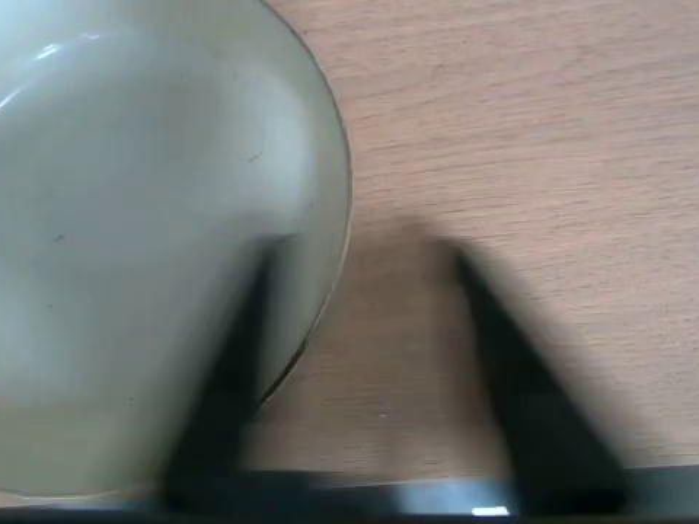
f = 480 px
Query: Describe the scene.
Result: A shiny, pale greenish-grey round dish, partly out of view, sits at the left on a wood-grain surface. Two dark, blurry gripper fingers reach in from the bottom, with one in front of the dish and the other over the bare surface. The dish has a few small dark specks and some bright reflections.
Query: What distance is the small bowl at (x=85, y=249) from the camera at? I need it in mm. A rough figure will do. Answer in a sentence.
Result: The distance from the camera to the small bowl at (x=85, y=249) comes out to 176 mm.
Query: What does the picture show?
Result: It shows a gripper's two dark fingers near the rim of a glossy, pale round dish on a wood-grain surface.
Query: From the camera's point of view, which is nearer: point (x=610, y=316) or point (x=124, y=278)? Answer in a sentence.
Result: Between point (x=610, y=316) and point (x=124, y=278), the lens is nearest to point (x=610, y=316).
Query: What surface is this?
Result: It is a light brown surface with a wood grain.
